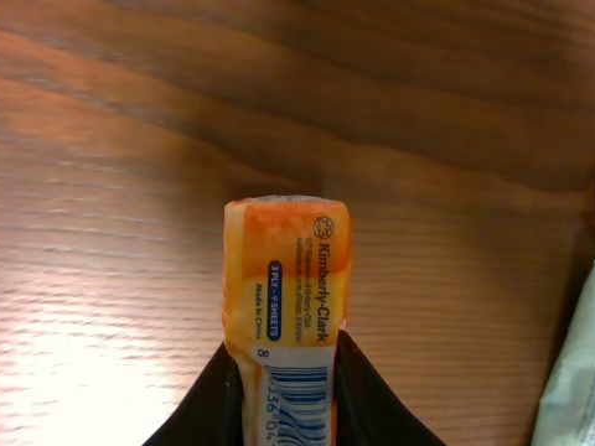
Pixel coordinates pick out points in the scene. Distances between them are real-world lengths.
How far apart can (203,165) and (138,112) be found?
0.028m

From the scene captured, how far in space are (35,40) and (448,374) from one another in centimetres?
21.0

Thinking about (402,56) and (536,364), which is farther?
(536,364)

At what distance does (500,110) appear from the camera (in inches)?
6.94

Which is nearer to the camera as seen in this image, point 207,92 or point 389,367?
point 207,92

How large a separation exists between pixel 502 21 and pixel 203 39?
0.408 ft

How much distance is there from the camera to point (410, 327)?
7.03 inches

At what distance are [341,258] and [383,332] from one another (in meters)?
0.110

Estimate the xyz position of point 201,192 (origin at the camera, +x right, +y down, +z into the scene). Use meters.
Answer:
(-0.035, -0.011, 0.144)

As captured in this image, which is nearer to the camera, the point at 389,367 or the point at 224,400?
the point at 224,400

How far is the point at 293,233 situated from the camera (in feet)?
0.249

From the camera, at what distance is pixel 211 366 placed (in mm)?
77

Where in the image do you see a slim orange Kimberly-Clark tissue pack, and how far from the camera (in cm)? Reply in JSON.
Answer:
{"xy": [288, 279], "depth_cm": 7.6}

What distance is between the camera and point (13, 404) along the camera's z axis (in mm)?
135

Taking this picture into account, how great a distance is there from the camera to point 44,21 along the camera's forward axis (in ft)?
0.401

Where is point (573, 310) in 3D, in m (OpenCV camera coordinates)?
(0.137, 0.043, 0.205)

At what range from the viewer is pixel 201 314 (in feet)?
0.493

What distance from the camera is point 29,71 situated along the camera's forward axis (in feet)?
0.403
